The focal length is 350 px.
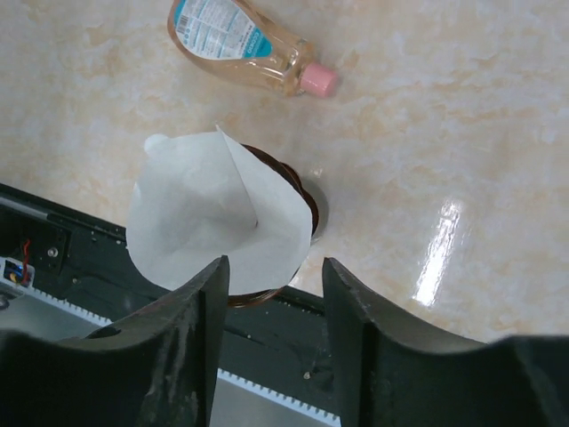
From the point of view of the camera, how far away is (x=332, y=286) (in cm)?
12.2

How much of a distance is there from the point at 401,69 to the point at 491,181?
0.156 m

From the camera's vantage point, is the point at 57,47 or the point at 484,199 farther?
the point at 57,47

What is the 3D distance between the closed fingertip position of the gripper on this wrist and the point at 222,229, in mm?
117

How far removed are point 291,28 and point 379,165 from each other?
7.61 inches

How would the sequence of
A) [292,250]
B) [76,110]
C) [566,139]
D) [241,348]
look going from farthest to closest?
1. [76,110]
2. [241,348]
3. [566,139]
4. [292,250]

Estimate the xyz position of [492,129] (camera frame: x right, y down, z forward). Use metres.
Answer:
(0.221, -0.093, 0.368)

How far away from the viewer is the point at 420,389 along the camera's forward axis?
53mm

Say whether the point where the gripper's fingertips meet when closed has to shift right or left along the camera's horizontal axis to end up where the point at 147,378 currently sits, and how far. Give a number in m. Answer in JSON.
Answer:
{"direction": "left", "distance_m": 0.019}

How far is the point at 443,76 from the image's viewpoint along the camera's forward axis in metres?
0.376

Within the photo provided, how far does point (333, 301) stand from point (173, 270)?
132mm

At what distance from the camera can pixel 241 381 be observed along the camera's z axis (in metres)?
0.448

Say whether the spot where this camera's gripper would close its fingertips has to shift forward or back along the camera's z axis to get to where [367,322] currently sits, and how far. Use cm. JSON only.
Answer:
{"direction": "back", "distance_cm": 6.9}

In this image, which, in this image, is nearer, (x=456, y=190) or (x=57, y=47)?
(x=456, y=190)

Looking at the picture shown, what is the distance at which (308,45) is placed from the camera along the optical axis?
0.372 m

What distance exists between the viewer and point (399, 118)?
0.389 m

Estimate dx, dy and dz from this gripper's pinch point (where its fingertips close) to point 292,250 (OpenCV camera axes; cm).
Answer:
(0.9, 0.0, 6.1)

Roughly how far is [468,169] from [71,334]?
1.901ft

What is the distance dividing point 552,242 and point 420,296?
0.480 ft

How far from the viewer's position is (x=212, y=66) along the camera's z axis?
0.397m

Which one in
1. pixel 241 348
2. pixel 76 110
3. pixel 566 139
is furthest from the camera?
pixel 76 110

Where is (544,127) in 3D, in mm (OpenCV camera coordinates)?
(269, -92, 356)

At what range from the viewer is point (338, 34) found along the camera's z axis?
39.9 cm

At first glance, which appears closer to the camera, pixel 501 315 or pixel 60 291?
pixel 501 315

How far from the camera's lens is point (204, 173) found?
225 millimetres

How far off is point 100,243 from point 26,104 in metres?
0.236

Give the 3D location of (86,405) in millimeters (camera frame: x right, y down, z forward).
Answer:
(-26, 25, 45)
